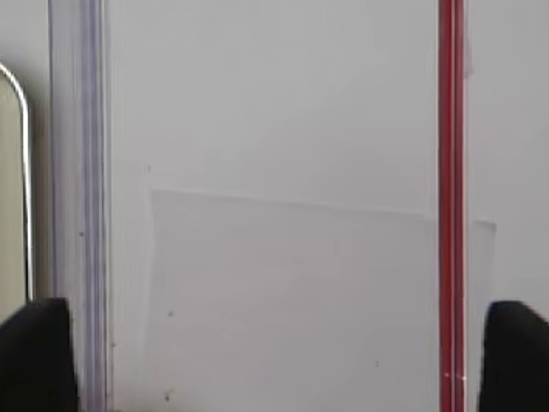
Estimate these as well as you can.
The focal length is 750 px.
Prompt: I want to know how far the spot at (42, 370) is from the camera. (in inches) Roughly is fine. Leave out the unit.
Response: 4

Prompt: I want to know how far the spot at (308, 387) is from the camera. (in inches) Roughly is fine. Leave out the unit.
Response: 14

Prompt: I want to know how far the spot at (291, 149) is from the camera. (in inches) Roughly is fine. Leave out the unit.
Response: 14

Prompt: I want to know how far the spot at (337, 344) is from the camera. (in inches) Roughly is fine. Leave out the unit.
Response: 14

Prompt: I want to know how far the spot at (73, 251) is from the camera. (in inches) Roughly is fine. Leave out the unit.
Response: 14

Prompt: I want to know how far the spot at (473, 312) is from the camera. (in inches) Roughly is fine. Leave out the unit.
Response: 14

